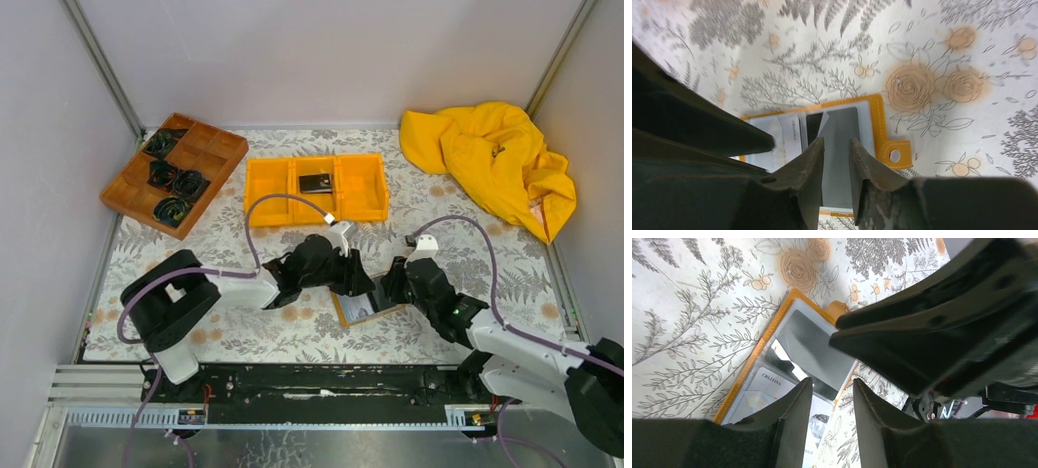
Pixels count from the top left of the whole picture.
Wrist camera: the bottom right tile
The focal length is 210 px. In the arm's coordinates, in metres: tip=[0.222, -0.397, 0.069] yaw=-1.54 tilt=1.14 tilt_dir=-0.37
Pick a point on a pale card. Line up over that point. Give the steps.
Pale card: pixel (768, 382)
Going straight down, the gripper lands at: (792, 381)
Error right in the picture: about -0.027 m
Error up in the picture: about -0.001 m
Picture right, in the arm's axes = (cos(yaw), sin(yaw)) = (cos(-1.54), sin(-1.54)) = (0.031, -1.000)
Picture up, in the arm's axes = (-sin(yaw), cos(yaw)) = (1.000, 0.031)
Move = error right * picture right + error up * picture up = -0.027 * (0.031, -1.000) + (-0.001) * (1.000, 0.031) = (-0.002, 0.027) m
Target = tip + move = (0.222, -0.397) + (-0.002, 0.027) = (0.220, -0.370) m
Length of the move = sqrt((-0.002)^2 + 0.027^2) = 0.027 m
Lined up before the move (within 0.02 m)? 0.027 >= 0.02, so no
